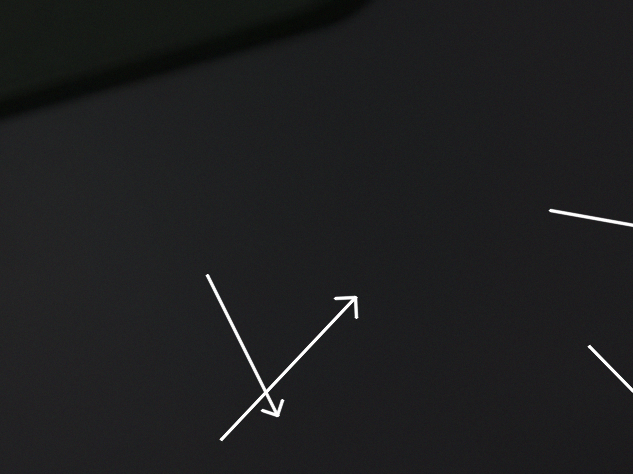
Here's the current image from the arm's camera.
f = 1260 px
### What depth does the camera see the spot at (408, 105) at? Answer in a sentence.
Seen from the camera, the spot at (408, 105) lies at a depth of 345 mm.

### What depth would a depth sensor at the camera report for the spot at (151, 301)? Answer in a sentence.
From where the picture was taken, the spot at (151, 301) is about 351 mm away.

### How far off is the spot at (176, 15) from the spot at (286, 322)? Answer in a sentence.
From the spot at (286, 322) to the spot at (176, 15) it is 91 mm.

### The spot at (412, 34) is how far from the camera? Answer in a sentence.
The picture puts the spot at (412, 34) at a depth of 346 mm.

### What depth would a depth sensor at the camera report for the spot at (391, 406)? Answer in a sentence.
The picture puts the spot at (391, 406) at a depth of 340 mm.

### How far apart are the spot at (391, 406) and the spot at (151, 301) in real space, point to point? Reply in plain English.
Straight-line distance, the spot at (391, 406) to the spot at (151, 301): 71 mm.

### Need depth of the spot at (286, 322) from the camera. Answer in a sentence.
In camera coordinates, the spot at (286, 322) has a depth of 346 mm.

